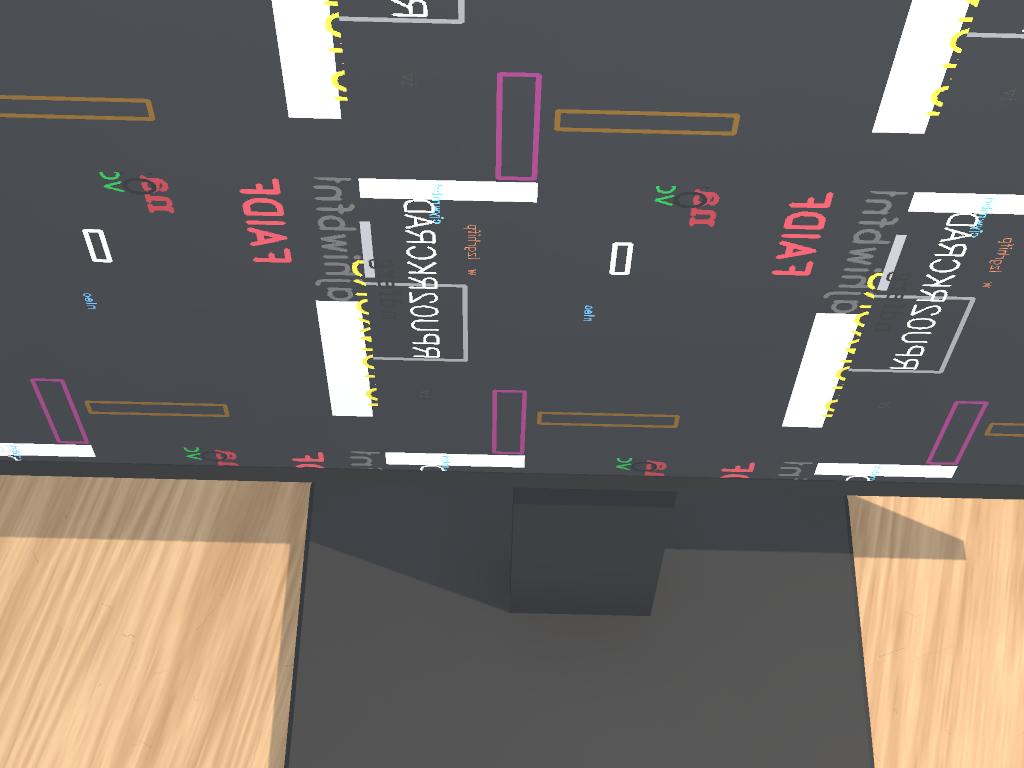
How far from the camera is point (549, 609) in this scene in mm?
646

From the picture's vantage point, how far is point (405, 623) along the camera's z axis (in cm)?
64.6

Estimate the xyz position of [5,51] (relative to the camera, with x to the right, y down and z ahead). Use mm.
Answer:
(-113, -74, 370)

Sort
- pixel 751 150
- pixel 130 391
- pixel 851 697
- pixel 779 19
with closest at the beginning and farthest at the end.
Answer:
pixel 779 19
pixel 751 150
pixel 130 391
pixel 851 697

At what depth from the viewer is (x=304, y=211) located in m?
0.42

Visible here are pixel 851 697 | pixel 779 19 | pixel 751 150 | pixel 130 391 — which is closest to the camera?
pixel 779 19

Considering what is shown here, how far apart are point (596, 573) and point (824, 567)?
10.3cm

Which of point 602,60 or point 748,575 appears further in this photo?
point 748,575

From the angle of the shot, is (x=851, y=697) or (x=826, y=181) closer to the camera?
(x=826, y=181)

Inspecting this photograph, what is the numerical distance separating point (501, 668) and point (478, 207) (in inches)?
10.60

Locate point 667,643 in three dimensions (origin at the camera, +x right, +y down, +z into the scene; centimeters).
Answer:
(6.0, 10.0, 64.3)

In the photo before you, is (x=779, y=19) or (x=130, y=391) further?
(x=130, y=391)

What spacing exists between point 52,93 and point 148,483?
327 mm

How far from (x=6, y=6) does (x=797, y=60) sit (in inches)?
6.80

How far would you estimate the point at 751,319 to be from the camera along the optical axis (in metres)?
0.46

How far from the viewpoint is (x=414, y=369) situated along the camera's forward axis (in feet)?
1.58

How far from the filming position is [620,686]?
0.63 metres

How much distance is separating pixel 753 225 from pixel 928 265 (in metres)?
0.05

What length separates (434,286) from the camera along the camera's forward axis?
17.51 inches

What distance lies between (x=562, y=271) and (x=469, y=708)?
24.6cm

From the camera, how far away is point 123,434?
51.5 cm

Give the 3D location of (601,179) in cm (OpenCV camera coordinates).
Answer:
(2.2, -5.0, 40.5)

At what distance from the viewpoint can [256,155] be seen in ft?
1.31
